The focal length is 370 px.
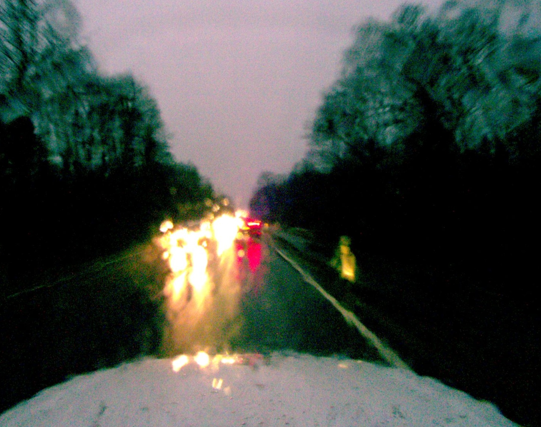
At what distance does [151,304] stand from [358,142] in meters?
29.9

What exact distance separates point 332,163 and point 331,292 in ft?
90.1

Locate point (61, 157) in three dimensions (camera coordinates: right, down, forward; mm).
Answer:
(-20129, -5337, 33836)

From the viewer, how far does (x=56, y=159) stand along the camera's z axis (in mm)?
27232

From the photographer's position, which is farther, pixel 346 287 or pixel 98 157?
pixel 98 157

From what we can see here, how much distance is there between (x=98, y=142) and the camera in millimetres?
31181

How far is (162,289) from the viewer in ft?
25.3

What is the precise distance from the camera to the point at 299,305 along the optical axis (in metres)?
6.45

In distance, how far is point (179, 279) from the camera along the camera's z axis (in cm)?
921

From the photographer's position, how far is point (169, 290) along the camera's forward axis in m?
7.68

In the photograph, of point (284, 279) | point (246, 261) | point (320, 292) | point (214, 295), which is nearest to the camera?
point (214, 295)

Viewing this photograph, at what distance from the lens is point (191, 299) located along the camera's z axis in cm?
696

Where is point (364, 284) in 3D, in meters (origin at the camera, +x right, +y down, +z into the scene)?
(2.26, 1.70, 9.13)

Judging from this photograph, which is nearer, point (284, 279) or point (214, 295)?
point (214, 295)

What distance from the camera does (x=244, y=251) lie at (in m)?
23.7

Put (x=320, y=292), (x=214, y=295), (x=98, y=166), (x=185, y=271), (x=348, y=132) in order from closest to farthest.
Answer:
(x=214, y=295)
(x=320, y=292)
(x=185, y=271)
(x=348, y=132)
(x=98, y=166)

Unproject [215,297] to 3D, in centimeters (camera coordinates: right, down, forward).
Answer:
(-106, 160, 700)

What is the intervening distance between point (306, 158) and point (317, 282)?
2919 cm

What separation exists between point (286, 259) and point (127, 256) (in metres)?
6.92

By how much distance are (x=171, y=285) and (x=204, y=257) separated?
14.7m

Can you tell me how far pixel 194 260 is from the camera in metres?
22.5

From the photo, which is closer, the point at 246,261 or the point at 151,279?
the point at 151,279

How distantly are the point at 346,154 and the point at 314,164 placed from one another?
319cm
